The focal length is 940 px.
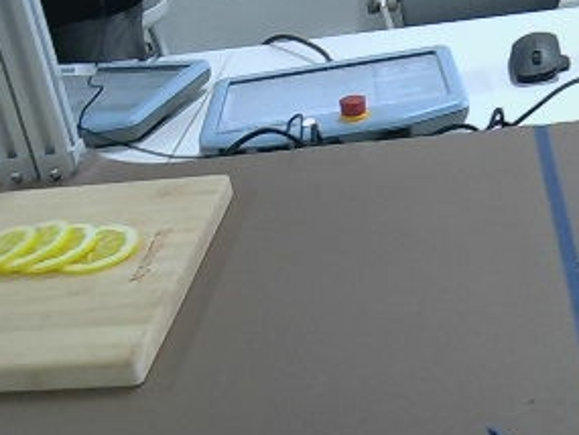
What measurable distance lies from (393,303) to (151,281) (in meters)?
0.148

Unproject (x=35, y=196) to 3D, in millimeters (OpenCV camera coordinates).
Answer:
(-191, -15, 726)

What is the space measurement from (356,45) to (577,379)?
0.969m

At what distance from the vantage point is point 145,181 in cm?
71.9

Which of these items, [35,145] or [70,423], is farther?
[35,145]

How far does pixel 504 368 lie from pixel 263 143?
1.936 ft

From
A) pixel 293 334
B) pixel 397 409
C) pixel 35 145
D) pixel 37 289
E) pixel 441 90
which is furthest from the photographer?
pixel 441 90

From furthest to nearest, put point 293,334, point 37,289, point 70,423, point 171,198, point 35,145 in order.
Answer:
point 35,145 > point 171,198 > point 37,289 > point 293,334 > point 70,423

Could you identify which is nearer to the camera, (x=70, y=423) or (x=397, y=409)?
(x=397, y=409)

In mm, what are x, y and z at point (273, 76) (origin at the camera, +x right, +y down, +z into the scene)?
(-19, -175, 1201)

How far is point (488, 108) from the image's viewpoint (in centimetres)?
106.7

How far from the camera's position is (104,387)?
510 millimetres

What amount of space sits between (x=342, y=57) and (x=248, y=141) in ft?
1.107

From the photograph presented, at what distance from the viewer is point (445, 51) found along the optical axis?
116.8 centimetres

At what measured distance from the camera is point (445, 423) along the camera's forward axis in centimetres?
43.6

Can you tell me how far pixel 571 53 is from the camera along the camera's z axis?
1197 mm

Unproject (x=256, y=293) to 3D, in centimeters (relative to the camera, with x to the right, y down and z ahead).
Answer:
(-2.0, 4.7, 57.5)

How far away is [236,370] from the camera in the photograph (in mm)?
503

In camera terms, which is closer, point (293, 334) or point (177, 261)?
point (293, 334)

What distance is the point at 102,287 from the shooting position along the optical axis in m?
0.578

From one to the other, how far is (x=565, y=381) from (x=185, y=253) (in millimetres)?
260

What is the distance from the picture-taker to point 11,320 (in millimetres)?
560

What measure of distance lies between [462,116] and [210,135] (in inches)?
10.88
